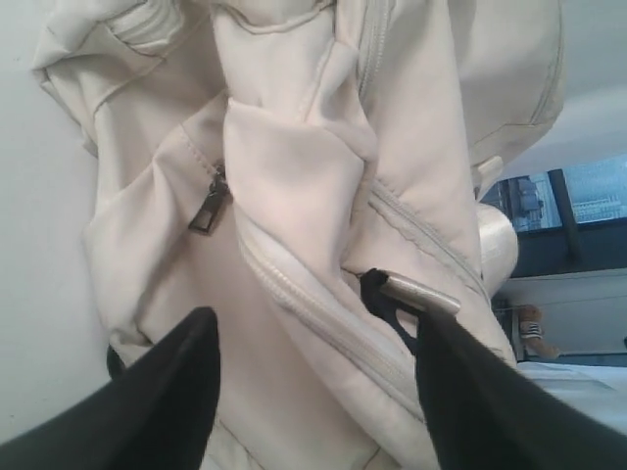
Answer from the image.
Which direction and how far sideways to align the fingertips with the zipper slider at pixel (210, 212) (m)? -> Looks like 0.052m to the left.
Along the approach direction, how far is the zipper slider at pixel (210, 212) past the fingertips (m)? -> 0.123m in the pointing direction.
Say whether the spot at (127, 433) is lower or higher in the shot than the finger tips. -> In the shot, the spot at (127, 433) appears lower than the finger tips.
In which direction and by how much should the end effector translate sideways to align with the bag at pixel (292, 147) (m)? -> Roughly 0.007m to the left for the bag at pixel (292, 147).
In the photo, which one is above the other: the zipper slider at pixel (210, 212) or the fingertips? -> In the photo, the zipper slider at pixel (210, 212) is above the fingertips.
